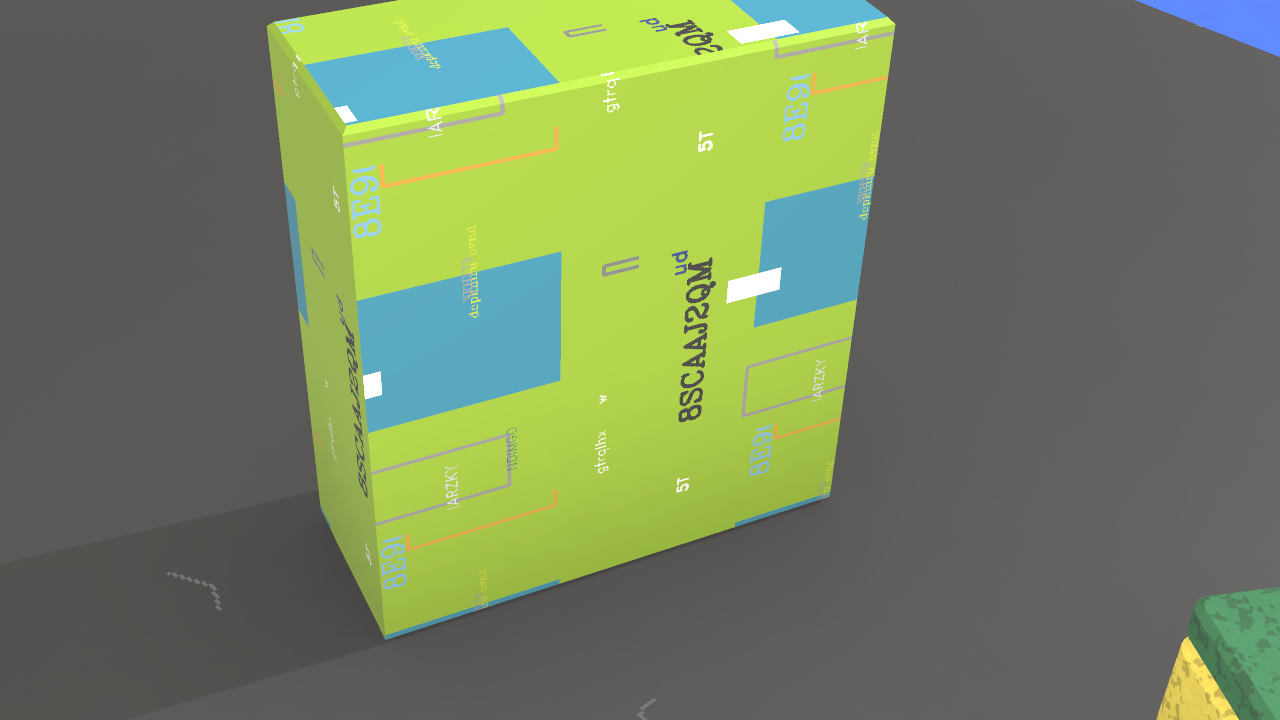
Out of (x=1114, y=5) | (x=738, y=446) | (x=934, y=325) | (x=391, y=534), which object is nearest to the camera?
(x=391, y=534)

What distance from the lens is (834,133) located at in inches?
8.88

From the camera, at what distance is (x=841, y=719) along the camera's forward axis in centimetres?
23.4

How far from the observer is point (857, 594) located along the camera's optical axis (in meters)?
0.254

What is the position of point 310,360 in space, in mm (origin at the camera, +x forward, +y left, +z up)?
(241, 48, 0)

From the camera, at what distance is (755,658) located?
243 mm

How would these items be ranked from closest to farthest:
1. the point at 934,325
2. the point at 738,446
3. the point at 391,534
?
1. the point at 391,534
2. the point at 738,446
3. the point at 934,325

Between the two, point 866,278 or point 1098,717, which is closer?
point 1098,717

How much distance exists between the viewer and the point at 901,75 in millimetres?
390

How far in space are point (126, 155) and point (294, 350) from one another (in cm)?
8.1

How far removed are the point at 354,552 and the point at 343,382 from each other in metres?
0.034

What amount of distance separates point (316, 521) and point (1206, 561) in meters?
0.141

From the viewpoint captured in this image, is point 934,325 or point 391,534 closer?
point 391,534

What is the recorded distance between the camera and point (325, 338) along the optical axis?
228 mm

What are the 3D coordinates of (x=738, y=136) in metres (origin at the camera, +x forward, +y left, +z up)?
(0.218, -0.013, 0.029)

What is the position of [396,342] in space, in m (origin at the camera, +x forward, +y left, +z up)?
(0.212, 0.031, 0.002)

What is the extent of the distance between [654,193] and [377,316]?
1.56 inches

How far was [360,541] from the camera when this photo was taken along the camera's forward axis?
24.1 centimetres

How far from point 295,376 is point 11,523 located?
55 millimetres

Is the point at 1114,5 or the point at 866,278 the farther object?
the point at 1114,5

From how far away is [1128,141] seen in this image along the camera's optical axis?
36.9 centimetres

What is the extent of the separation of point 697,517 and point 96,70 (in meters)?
0.201

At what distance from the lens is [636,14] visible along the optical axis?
0.712ft
